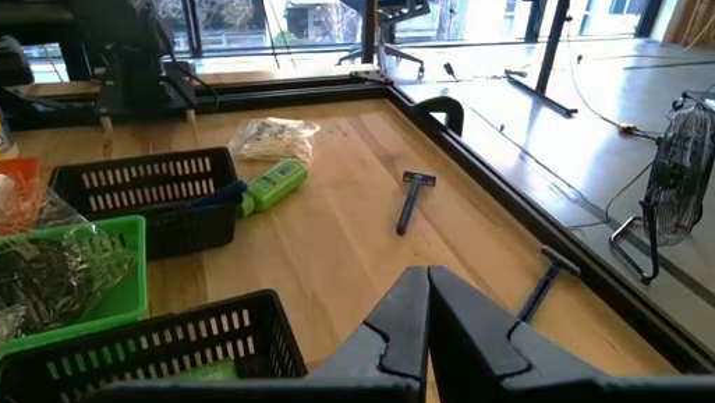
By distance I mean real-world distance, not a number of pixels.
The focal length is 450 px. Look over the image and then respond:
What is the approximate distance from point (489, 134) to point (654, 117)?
4.202ft

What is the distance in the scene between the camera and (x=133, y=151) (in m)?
0.580

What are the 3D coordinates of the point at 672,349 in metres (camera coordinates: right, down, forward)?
(0.242, 0.114, 0.326)

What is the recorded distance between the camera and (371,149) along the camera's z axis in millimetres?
606

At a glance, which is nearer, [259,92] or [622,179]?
[259,92]

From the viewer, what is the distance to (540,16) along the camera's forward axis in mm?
3844

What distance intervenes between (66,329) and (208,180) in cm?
23.2

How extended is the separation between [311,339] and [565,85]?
12.012 feet

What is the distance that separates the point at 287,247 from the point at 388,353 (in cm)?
37.6

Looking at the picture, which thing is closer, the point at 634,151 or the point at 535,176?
the point at 535,176

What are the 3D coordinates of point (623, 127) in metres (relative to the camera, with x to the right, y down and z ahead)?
(1.734, -0.481, 2.798)

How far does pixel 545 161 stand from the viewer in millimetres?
2426

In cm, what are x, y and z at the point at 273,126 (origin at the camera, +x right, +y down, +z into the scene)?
(-10.7, -9.8, 59.4)

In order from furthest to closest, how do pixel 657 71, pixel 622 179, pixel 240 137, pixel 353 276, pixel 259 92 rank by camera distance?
pixel 657 71 > pixel 622 179 > pixel 259 92 > pixel 240 137 > pixel 353 276

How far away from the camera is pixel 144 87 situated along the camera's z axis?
2.107ft

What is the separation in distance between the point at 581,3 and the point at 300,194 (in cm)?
461.8

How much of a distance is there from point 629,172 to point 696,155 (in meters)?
0.798

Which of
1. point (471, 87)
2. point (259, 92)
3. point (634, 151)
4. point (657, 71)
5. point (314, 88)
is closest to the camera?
point (259, 92)

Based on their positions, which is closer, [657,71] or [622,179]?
[622,179]

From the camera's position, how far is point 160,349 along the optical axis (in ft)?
0.959

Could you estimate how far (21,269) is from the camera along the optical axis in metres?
0.327

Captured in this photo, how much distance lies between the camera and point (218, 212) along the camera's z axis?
1.305 feet

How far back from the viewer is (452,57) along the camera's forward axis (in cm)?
374.9
